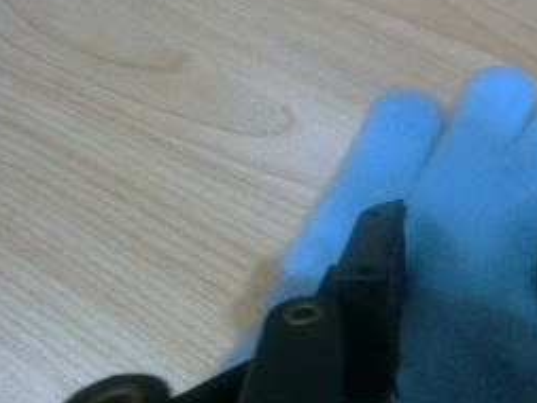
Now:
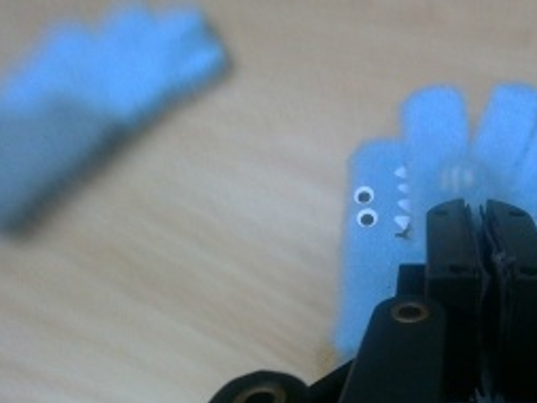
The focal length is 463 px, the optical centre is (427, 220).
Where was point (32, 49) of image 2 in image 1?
out of view
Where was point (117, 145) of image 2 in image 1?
out of view
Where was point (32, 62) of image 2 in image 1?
out of view
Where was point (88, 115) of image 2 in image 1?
out of view
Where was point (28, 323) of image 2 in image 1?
out of view
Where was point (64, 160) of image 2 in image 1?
out of view
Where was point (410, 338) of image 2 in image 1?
on the gripper
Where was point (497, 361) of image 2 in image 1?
on the gripper
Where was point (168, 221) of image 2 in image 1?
out of view
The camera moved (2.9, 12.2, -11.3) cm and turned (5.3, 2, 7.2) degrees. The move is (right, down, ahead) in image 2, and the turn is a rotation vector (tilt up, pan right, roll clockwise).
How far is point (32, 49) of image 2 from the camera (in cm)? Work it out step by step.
Match in image 1: out of view, so can't triangulate
Depth ≈ 22.1 cm
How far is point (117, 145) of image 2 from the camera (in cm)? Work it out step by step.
Match in image 1: out of view, so can't triangulate
Depth ≈ 19.3 cm
